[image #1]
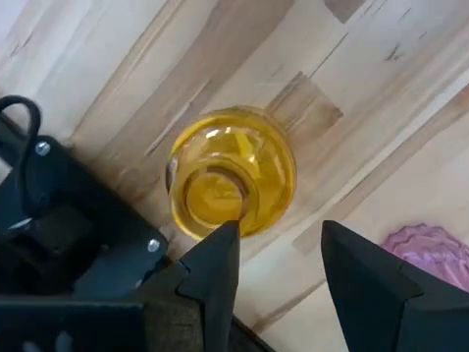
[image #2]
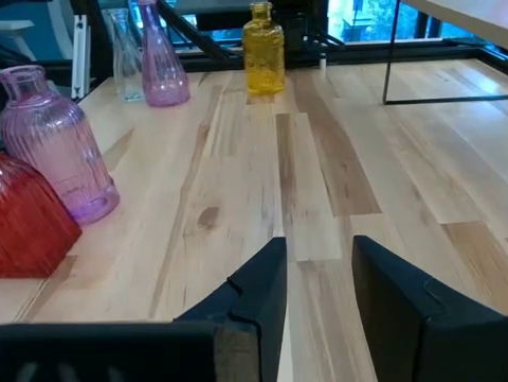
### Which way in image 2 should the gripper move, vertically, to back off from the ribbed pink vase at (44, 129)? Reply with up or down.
Down

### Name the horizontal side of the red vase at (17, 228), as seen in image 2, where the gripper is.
Right

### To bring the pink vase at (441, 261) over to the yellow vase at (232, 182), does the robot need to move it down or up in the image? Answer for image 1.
Up

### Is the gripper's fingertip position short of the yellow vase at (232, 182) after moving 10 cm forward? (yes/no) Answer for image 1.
No

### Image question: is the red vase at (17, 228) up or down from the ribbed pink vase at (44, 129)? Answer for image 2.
Down

